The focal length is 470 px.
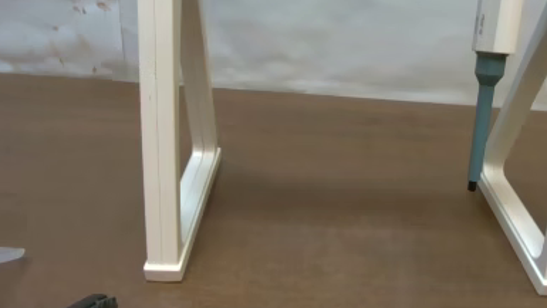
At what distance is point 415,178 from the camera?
466 mm

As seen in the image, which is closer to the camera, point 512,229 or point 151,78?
point 151,78

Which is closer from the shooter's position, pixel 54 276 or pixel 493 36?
pixel 493 36

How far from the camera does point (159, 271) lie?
0.34 meters

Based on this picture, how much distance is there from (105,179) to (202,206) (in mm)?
109

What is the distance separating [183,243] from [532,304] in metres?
0.26

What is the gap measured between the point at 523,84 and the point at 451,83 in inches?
9.88

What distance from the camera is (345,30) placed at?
600 millimetres

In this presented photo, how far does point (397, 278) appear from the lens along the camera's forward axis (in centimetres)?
34.5

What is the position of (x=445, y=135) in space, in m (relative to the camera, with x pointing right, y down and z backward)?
(0.210, -0.023, -0.548)

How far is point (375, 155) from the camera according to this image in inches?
19.84

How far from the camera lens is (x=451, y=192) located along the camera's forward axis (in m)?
0.44

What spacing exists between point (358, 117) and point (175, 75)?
32.7cm

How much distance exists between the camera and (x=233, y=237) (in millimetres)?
388

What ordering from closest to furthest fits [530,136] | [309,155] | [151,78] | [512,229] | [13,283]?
[151,78] → [13,283] → [512,229] → [309,155] → [530,136]

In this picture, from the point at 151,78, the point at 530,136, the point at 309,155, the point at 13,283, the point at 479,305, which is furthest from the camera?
the point at 530,136

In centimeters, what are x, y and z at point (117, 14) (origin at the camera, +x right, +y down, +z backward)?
(-19.2, -17.5, -61.6)

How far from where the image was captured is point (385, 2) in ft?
1.90

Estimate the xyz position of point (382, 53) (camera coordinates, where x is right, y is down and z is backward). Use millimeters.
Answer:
(147, -135, -608)

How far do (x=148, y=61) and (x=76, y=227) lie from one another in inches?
6.76

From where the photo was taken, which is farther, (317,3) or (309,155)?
(317,3)

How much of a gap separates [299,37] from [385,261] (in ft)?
1.14

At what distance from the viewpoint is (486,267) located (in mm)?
354
